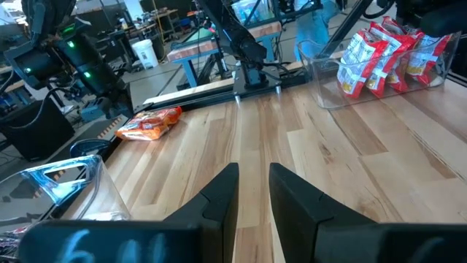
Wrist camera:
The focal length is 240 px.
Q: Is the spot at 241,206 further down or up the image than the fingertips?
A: Down
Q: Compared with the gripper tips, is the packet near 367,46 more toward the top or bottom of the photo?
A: Top
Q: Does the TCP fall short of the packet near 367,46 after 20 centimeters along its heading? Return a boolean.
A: True
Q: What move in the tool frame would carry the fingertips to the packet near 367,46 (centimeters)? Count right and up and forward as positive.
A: (+22.2, +5.9, +34.5)
